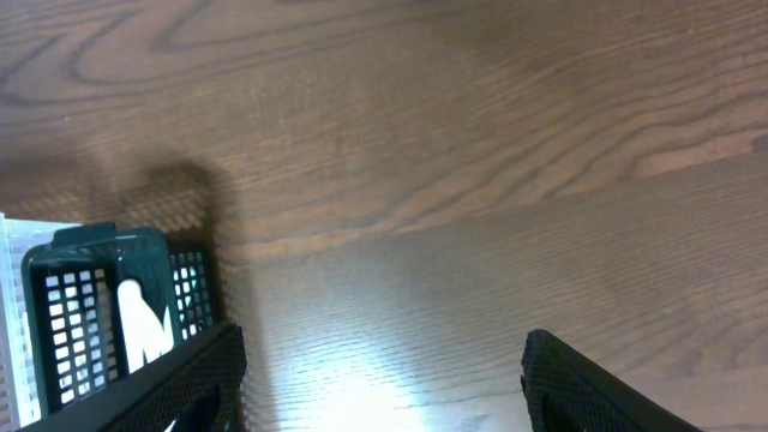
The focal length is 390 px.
[request] Check: the black basket located at (x=76, y=268) lies to the left of the end effector?
[reply] yes
[request] Along the approach axis, how far is the black basket located at (x=76, y=268) ahead of the jaws, in centimeters?
[reply] 22.9cm
